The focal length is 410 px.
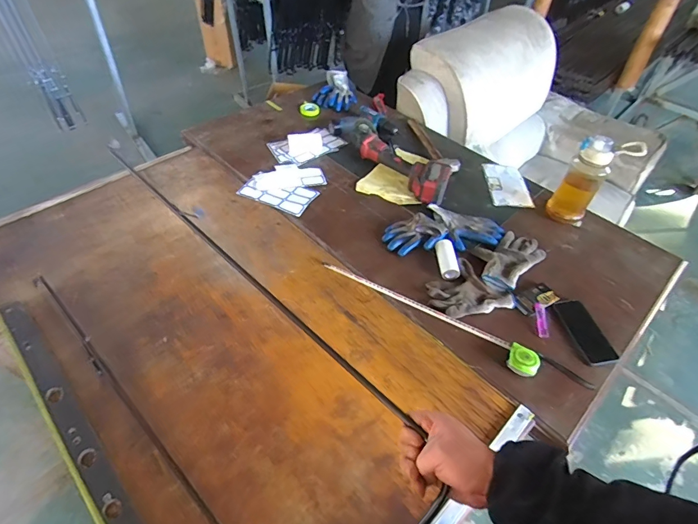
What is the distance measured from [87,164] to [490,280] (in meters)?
2.21

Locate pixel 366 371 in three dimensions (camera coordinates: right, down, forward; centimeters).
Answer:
(3.5, 21.8, 80.6)

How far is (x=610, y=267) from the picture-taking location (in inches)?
39.33

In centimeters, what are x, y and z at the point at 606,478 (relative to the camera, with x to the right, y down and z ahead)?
(89.9, 75.7, 141.8)

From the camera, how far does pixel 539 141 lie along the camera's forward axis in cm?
195.2

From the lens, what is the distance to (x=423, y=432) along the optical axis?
0.52 meters

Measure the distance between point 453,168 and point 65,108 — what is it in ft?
6.85

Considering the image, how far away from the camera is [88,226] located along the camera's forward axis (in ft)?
3.42

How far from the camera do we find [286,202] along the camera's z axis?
1117 millimetres

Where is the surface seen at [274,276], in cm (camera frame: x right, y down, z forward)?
(-17.2, 3.4, 93.6)

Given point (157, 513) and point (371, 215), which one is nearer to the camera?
point (157, 513)

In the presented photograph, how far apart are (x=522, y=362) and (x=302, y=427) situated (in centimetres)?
44.1

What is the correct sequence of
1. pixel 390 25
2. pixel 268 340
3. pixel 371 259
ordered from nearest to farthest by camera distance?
pixel 268 340 < pixel 371 259 < pixel 390 25

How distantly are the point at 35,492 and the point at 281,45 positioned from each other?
7.178 ft

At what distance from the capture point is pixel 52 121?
6.950 ft

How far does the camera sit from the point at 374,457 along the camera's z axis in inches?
27.91

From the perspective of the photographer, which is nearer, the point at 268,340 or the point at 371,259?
the point at 268,340

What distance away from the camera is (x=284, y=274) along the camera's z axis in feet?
3.11

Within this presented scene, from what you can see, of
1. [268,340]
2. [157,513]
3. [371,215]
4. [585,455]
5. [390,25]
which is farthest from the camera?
[390,25]

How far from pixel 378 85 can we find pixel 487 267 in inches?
60.40

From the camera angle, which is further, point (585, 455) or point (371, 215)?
point (585, 455)

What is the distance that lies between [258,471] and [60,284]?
0.60 m

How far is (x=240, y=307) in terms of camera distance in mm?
891
